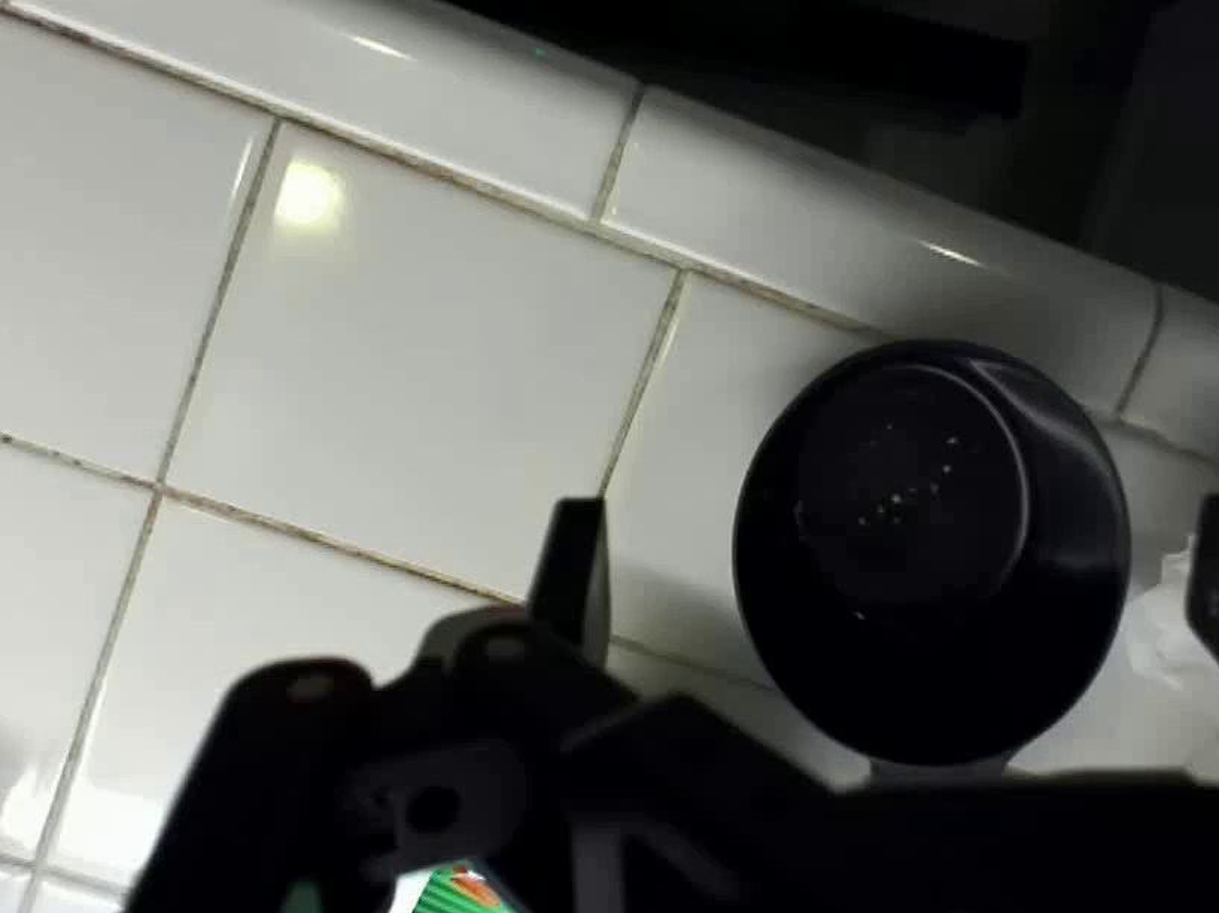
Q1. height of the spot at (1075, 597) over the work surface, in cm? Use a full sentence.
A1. Relative to the work surface, the height of the spot at (1075, 597) is 3.4 cm.

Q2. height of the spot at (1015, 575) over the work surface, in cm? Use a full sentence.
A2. Measured up from the work surface, the spot at (1015, 575) is at 1.8 cm.

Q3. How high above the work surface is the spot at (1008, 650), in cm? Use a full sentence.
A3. Relative to the work surface, the height of the spot at (1008, 650) is 2.8 cm.

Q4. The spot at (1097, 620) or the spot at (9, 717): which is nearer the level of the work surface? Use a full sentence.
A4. Of the spot at (1097, 620) and the spot at (9, 717), the spot at (9, 717) is lower.

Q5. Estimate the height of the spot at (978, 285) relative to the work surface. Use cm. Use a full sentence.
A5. Relative to the work surface, the height of the spot at (978, 285) is 0.0 cm.

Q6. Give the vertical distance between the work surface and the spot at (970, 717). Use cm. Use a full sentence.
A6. The spot at (970, 717) is 4.0 cm above the work surface.

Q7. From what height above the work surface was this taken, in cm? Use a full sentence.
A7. The camera is 29.5 cm above the work surface.

